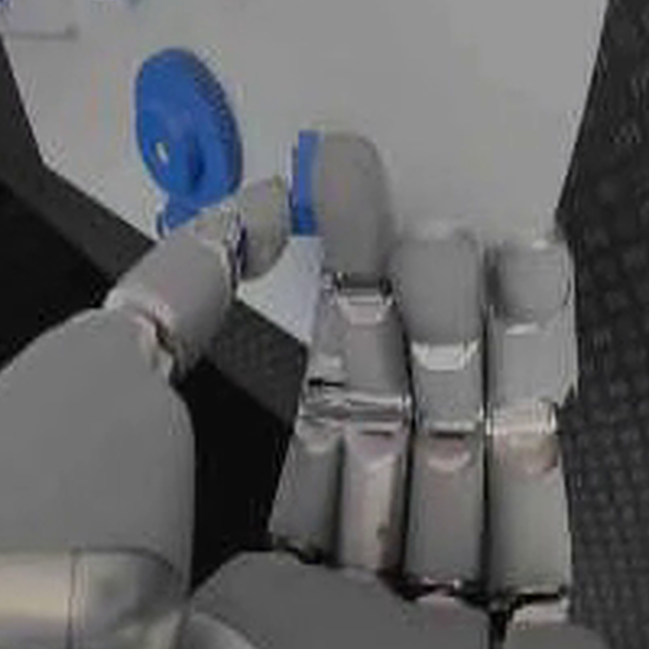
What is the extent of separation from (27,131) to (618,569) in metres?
0.51

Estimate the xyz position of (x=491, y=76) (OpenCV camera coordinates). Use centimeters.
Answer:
(4.4, -5.0, 10.4)

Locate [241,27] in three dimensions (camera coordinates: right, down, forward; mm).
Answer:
(-27, -82, 137)

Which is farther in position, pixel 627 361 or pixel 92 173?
pixel 92 173

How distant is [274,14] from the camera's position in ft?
0.42

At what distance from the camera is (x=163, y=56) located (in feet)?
0.51

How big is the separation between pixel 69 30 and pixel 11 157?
34.6 centimetres

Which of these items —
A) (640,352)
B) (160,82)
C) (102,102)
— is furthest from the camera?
(102,102)

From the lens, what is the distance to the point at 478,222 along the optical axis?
0.431 feet

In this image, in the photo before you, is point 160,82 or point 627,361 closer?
point 627,361

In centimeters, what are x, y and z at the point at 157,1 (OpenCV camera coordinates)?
(-6.5, -10.5, 15.0)

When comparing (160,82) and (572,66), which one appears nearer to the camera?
(572,66)

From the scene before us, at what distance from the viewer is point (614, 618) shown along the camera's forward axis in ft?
0.60

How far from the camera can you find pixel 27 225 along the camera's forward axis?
37.31 inches

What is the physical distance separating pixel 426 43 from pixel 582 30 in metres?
0.04

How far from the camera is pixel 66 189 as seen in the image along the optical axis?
356 millimetres

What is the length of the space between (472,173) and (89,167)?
0.27 metres

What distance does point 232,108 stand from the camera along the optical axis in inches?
6.36

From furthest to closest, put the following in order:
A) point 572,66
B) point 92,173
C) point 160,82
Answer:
point 92,173
point 160,82
point 572,66

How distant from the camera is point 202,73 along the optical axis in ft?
0.51

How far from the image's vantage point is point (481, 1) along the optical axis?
0.308ft

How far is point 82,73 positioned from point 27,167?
26.8cm

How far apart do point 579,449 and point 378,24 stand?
0.14 meters
